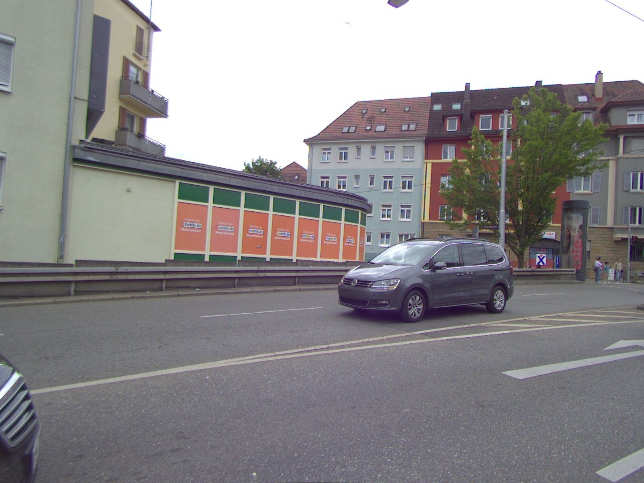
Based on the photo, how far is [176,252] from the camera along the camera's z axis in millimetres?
12743

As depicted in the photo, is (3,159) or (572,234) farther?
(572,234)

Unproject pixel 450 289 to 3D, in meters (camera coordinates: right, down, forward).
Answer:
(2.76, 1.00, 8.55)

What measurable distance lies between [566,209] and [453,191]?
7317 mm

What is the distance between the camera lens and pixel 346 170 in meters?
47.7

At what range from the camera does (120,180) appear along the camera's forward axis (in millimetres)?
11812

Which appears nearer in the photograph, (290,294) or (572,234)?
(290,294)

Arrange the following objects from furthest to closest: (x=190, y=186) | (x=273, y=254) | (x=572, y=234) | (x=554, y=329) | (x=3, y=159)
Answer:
(x=572, y=234) → (x=273, y=254) → (x=190, y=186) → (x=3, y=159) → (x=554, y=329)

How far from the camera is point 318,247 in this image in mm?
16244

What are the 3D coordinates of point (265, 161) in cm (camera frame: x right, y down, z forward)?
(-712, -960, 4950)

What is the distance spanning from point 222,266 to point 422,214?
36263 millimetres

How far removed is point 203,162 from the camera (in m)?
13.3

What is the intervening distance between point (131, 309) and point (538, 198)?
21.3m

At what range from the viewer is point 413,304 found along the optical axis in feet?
26.7

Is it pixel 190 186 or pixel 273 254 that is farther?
pixel 273 254

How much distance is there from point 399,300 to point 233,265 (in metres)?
5.83

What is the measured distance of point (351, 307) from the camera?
29.1ft

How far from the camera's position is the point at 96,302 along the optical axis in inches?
340

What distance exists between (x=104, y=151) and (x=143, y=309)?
5762 mm

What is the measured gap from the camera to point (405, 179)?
45831 mm

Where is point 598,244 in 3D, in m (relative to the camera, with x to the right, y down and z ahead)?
(27.51, 0.33, 39.65)

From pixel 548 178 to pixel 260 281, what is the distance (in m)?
16.3

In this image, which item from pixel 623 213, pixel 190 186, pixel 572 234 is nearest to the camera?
pixel 190 186
